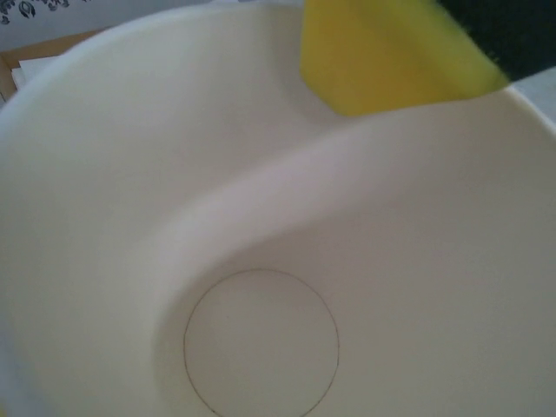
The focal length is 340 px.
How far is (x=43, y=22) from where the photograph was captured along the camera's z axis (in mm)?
355

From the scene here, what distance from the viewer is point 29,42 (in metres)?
0.357

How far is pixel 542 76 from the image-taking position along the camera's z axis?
0.372 m

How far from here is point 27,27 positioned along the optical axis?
34.9 cm
